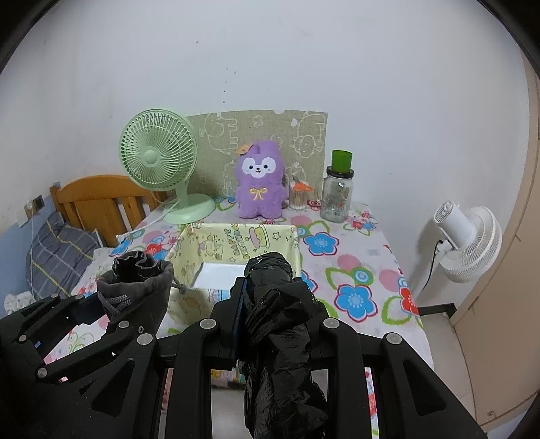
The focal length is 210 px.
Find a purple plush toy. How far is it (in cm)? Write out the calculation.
Location: (261, 192)
Endpoints: (237, 179), (281, 179)
Apparent span = 281 - 237 = 44 px
Real span ≈ 12.3 cm
Depth = focal length × real span / apparent span = 210 × 12.3 / 44 = 58.7 cm
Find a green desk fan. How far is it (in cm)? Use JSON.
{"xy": [158, 140], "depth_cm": 39.2}
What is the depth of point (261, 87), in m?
0.49
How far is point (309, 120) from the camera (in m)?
0.54
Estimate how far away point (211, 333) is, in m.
0.07
